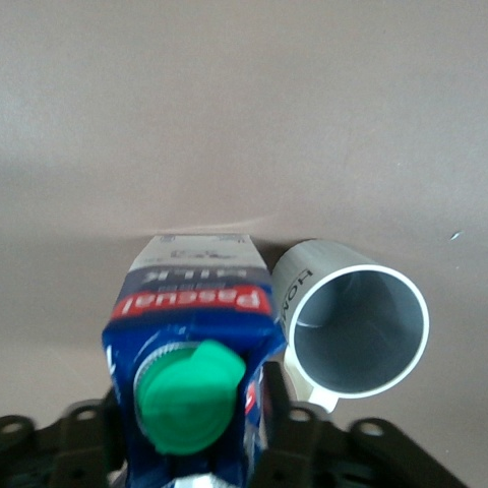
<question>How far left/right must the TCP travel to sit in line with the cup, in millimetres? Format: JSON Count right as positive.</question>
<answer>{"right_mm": 106}</answer>
